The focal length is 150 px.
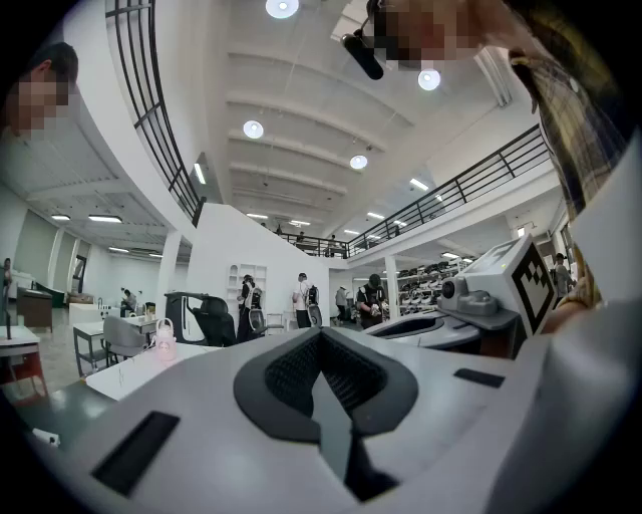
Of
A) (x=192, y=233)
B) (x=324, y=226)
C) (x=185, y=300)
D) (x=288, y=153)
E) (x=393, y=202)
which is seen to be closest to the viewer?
(x=185, y=300)

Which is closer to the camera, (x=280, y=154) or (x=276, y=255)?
(x=276, y=255)

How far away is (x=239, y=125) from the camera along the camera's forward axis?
3.801 meters

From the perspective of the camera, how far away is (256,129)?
9.665ft

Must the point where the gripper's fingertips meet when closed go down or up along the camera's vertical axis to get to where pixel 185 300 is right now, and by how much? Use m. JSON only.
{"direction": "down", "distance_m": 0.704}

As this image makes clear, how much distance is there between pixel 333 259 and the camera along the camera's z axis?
19.787ft

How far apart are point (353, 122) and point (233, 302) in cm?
618.0

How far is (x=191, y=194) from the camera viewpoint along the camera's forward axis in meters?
3.145

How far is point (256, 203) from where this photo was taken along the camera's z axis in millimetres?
7177

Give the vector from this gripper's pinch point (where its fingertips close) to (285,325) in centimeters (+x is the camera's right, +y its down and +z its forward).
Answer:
(-83.9, 168.7, 337.8)

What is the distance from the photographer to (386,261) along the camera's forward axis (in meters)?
4.606

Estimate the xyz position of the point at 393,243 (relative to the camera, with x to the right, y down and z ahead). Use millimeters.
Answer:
(2303, -366, 4392)

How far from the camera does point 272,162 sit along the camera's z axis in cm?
523.9

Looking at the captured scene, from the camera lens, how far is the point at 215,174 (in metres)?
4.162

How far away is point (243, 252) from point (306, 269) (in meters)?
1.813

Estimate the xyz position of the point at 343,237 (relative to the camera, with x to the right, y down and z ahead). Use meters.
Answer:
(1.427, -1.046, 8.736)

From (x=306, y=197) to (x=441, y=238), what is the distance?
5.801m

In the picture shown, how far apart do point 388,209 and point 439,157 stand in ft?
11.583

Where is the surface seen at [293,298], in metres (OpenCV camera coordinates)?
(-0.648, 1.095, 3.699)

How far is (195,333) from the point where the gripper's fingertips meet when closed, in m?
3.147

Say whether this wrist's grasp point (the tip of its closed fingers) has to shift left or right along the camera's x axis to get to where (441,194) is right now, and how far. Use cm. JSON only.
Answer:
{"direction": "right", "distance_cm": 323.8}

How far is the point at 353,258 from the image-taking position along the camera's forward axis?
235.97 inches

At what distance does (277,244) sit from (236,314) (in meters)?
2.137

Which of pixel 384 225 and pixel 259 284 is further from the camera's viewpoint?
pixel 384 225

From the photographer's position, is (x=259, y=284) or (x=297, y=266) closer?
(x=259, y=284)

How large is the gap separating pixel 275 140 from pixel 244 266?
4.316m

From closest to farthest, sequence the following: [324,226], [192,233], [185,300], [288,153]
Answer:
[185,300]
[192,233]
[288,153]
[324,226]
